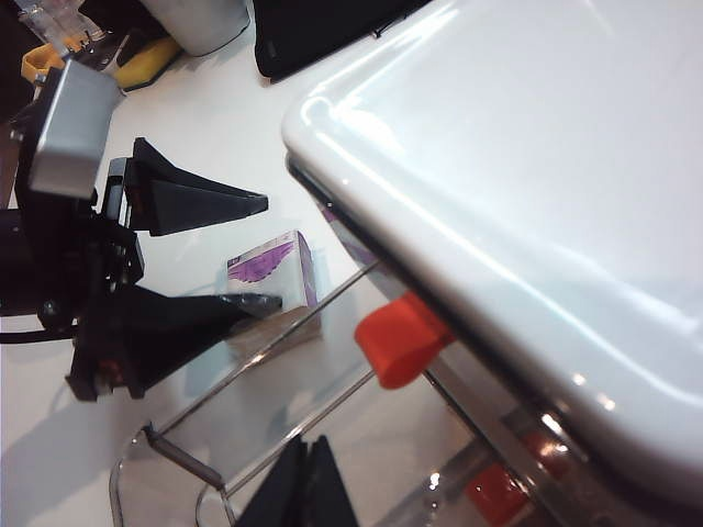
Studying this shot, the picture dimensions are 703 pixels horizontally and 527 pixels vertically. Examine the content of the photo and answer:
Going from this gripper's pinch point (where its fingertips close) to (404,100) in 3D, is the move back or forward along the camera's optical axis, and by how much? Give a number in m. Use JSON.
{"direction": "forward", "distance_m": 0.019}

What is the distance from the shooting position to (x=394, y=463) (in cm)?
22.5

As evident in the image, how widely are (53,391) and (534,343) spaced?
0.40 meters

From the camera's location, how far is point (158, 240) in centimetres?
45.0

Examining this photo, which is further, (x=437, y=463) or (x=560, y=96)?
(x=437, y=463)

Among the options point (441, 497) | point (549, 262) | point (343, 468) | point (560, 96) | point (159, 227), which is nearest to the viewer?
point (549, 262)

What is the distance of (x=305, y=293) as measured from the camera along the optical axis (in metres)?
0.29

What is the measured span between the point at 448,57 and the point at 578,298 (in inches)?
3.00

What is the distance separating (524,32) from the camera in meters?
0.11

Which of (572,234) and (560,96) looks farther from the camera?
(560,96)

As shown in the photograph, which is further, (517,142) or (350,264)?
(350,264)

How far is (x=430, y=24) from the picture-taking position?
0.13 metres

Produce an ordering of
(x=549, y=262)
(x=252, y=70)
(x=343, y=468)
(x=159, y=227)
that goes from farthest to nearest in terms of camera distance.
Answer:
1. (x=252, y=70)
2. (x=159, y=227)
3. (x=343, y=468)
4. (x=549, y=262)

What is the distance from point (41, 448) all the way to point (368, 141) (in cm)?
33.9

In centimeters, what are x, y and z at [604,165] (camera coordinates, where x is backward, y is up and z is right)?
(-7.9, 1.5, 3.9)

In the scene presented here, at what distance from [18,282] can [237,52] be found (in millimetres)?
574

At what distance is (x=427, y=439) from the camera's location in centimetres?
22.7

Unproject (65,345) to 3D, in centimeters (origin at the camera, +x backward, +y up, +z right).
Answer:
(-40.1, -6.7, -23.3)

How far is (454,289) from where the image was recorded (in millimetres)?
77

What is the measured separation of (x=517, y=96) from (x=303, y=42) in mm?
532

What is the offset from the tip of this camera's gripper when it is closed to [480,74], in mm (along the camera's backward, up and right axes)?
(-14, 78, 36)

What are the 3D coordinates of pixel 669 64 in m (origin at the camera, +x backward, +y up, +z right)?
(-0.088, 0.035, 0.055)

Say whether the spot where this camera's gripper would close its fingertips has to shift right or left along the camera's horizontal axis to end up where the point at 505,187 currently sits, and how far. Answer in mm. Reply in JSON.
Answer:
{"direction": "right", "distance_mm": 34}

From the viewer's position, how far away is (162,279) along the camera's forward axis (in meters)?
0.41

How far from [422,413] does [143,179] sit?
0.684 ft

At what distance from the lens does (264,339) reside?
0.955 feet

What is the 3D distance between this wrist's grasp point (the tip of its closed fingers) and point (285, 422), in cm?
17.8
